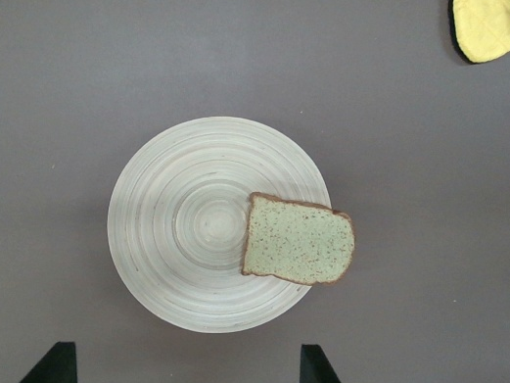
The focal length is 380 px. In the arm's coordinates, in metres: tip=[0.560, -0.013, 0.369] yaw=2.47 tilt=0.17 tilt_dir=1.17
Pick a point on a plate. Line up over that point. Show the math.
Plate: at (182, 191)
Where the gripper would land: (194, 187)
Offset right in the picture ~ -0.016 m
Offset up in the picture ~ -0.004 m
Picture right, in the arm's axes = (cos(yaw), sin(yaw)) = (cos(2.47), sin(2.47)) = (-0.783, 0.622)
Picture up, in the arm's axes = (-sin(yaw), cos(yaw)) = (-0.622, -0.783)
Move = offset right * picture right + offset up * picture up = -0.016 * (-0.783, 0.622) + (-0.004) * (-0.622, -0.783) = (0.015, -0.007) m
New position = tip + move = (0.560, -0.013) + (0.015, -0.007) = (0.575, -0.020) m
Distance to move = sqrt(0.015**2 + (-0.007)**2) = 0.017 m
Lined up before moving (within 0.02 m)? 0.017 < 0.02, so yes
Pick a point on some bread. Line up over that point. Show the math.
Bread: at (300, 242)
Where the gripper would land: (194, 187)
Offset right in the picture ~ 0.137 m
Offset up in the picture ~ -0.070 m
Picture right, in the arm's axes = (cos(yaw), sin(yaw)) = (cos(2.47), sin(2.47)) = (-0.783, 0.622)
Picture up, in the arm's axes = (-sin(yaw), cos(yaw)) = (-0.622, -0.783)
Move = offset right * picture right + offset up * picture up = 0.137 * (-0.783, 0.622) + (-0.070) * (-0.622, -0.783) = (-0.064, 0.140) m
New position = tip + move = (0.560, -0.013) + (-0.064, 0.140) = (0.496, 0.127) m
Distance to move = sqrt((-0.064)**2 + 0.140**2) = 0.154 m
Lined up before moving (within 0.02 m)? 0.154 >= 0.02, so no
